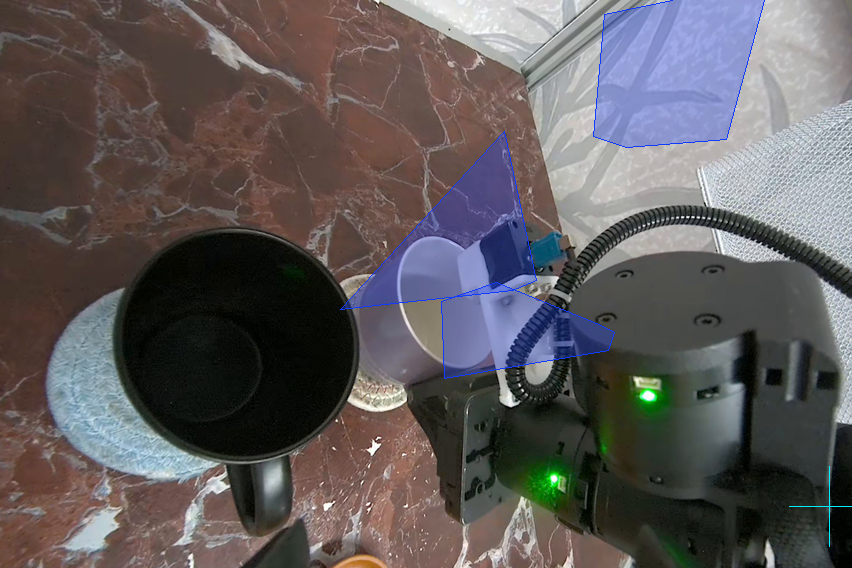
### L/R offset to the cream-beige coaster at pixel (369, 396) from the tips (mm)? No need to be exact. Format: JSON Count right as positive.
{"right_mm": -77}

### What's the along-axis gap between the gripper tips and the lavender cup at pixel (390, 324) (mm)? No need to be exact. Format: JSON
{"estimate_mm": 155}

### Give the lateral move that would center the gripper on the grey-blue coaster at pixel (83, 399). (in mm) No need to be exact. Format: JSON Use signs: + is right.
{"right_mm": -191}

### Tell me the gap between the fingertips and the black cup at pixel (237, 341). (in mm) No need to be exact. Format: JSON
{"estimate_mm": 203}

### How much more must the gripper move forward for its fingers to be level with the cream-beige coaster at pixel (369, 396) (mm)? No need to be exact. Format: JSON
{"estimate_mm": 183}

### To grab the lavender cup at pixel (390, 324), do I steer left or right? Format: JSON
{"estimate": "left"}

